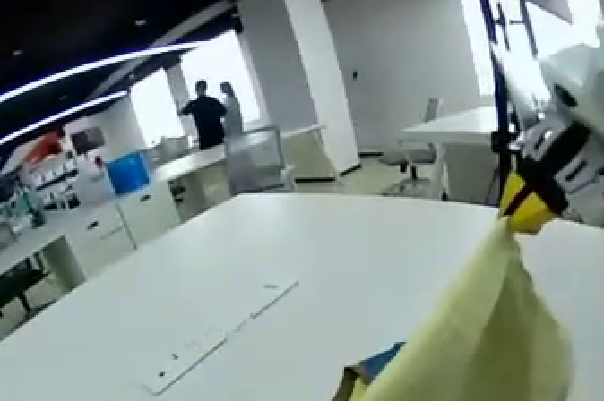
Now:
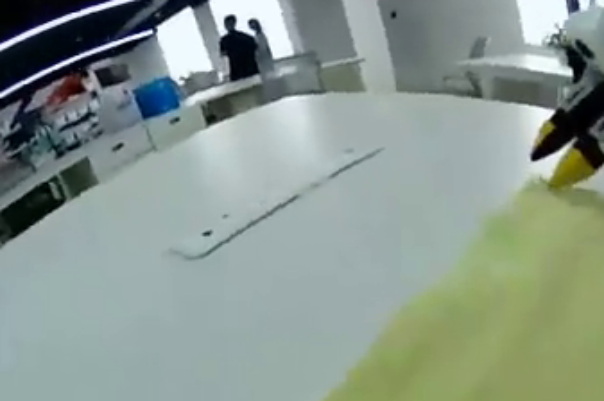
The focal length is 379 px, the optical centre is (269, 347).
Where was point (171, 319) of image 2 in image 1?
out of view
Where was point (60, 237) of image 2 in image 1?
[51, 346]
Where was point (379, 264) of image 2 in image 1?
out of view
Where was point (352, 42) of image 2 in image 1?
[313, 107]
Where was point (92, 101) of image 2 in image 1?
[68, 161]
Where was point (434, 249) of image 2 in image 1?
[303, 396]
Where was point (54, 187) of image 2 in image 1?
[34, 260]
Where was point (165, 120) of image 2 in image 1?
[136, 198]
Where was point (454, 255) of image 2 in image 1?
out of view
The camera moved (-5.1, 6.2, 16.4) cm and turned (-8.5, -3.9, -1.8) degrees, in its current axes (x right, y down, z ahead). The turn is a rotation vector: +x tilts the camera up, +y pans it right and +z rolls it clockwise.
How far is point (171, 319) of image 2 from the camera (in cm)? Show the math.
In image 1: out of view, so can't triangulate
Estimated depth ≈ 26.0 cm
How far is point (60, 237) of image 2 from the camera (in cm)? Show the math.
In image 1: (51, 346)
Lens distortion: too large to triangulate
Estimated depth ≈ 52.4 cm
